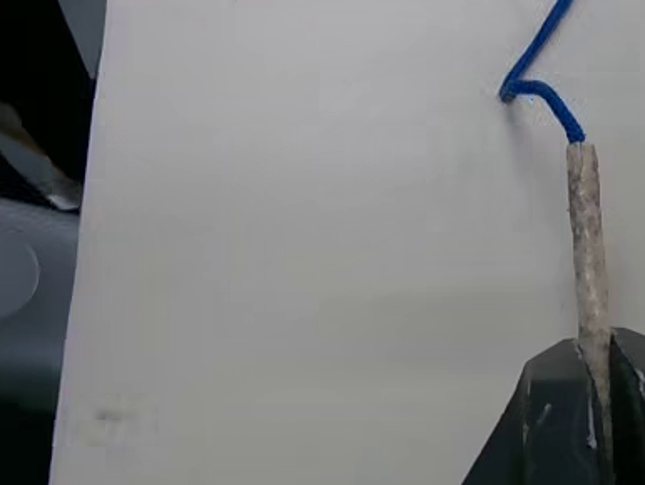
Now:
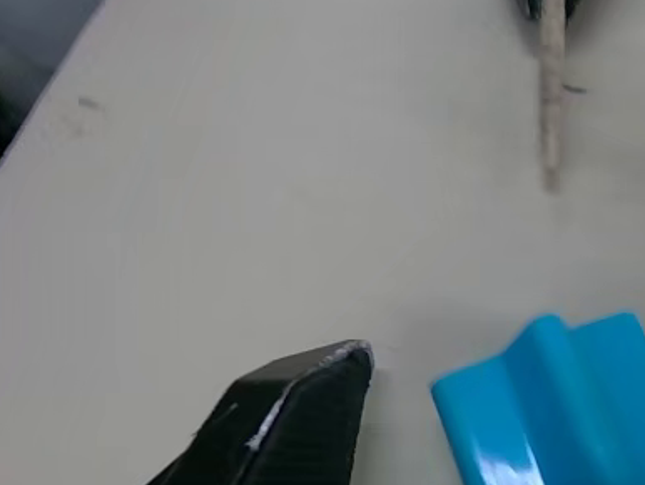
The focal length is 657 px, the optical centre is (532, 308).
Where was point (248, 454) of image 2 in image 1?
on the gripper
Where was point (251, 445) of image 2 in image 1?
on the gripper
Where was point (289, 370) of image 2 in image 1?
on the gripper
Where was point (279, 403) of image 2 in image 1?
on the gripper
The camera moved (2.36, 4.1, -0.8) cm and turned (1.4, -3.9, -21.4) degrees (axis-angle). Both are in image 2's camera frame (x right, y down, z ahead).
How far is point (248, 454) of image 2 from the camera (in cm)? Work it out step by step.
Same point in image 1: it moves with the camera, so can't triangulate
Estimated depth ≈ 6.4 cm
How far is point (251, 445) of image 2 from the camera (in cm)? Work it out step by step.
Same point in image 1: it moves with the camera, so can't triangulate
Estimated depth ≈ 6.5 cm
